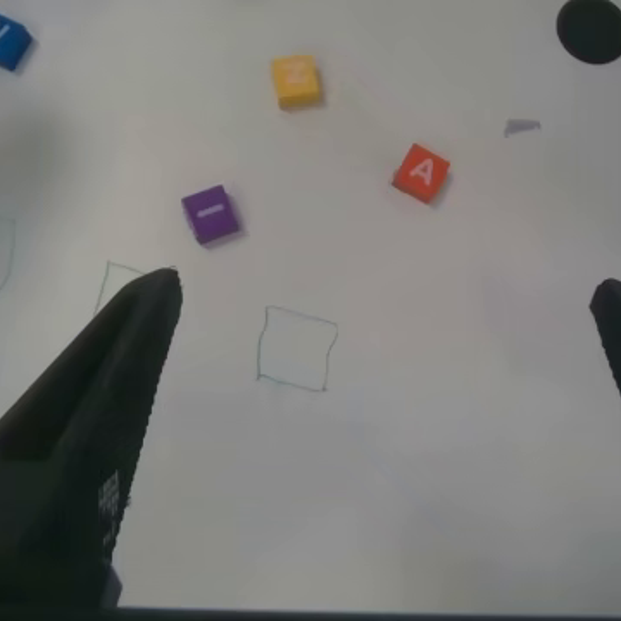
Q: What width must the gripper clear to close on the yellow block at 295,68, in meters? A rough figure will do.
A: 0.03
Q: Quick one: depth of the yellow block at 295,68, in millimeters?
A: 389
